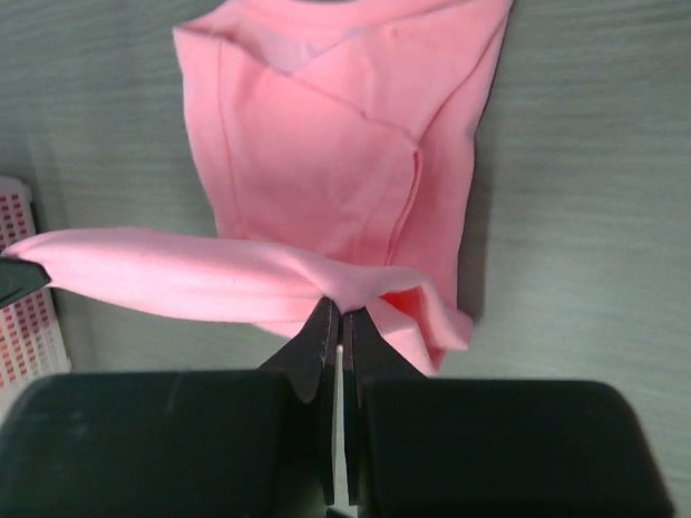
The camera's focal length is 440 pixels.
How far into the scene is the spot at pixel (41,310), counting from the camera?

Along the camera's viewing axis, the spot at pixel (41,310) is 558 mm out.

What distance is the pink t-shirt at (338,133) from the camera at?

From the viewpoint of this photo, the pink t-shirt at (338,133) is 291 mm away.

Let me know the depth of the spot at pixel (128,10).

The camera is separated from the spot at pixel (128,10) by 363 mm.

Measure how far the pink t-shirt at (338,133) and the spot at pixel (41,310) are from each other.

Between the pink t-shirt at (338,133) and the spot at pixel (41,310), the distance is 491 mm.

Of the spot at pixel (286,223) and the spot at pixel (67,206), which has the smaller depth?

Between the spot at pixel (286,223) and the spot at pixel (67,206), the one closer to the camera is the spot at pixel (286,223).

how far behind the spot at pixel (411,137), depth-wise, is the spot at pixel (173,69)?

Subtracting the depth of the spot at pixel (411,137) from that of the spot at pixel (173,69) gives 90 mm.

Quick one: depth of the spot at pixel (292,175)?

The spot at pixel (292,175) sits 319 mm from the camera.

